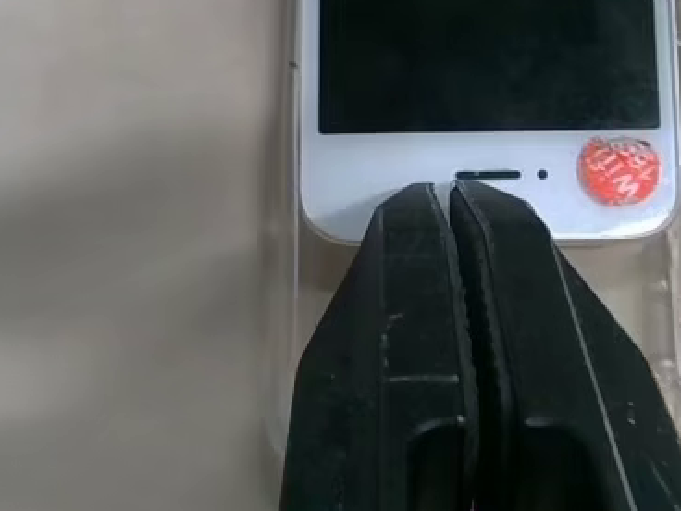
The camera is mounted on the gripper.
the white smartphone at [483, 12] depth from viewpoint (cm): 10.6
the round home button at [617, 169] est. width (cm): 1.1
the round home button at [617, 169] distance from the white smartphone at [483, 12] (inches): 1.2
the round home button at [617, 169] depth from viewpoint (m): 0.099
